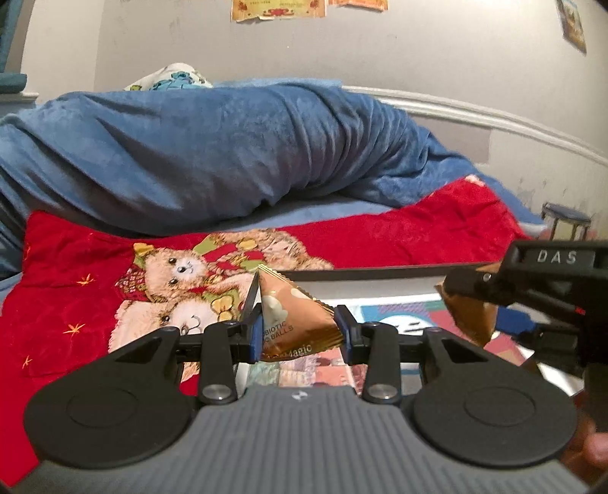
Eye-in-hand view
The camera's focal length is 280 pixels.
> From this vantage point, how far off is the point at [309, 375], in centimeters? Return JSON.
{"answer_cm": 21.9}
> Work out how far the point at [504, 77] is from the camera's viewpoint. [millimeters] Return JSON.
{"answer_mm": 937}
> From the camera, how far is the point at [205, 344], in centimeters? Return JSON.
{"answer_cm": 8.4}
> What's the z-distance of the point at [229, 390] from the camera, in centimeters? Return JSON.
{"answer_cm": 6.1}
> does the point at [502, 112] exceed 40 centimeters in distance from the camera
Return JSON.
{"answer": true}
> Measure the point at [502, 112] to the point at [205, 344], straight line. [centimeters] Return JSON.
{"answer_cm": 151.3}
